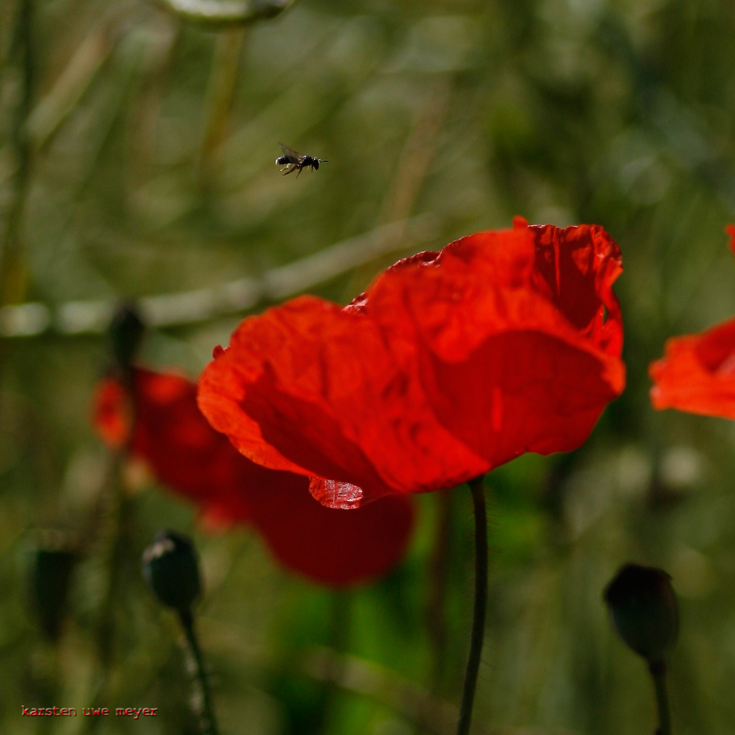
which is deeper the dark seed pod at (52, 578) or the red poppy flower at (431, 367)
The dark seed pod.
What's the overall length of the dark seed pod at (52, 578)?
0.018 metres.
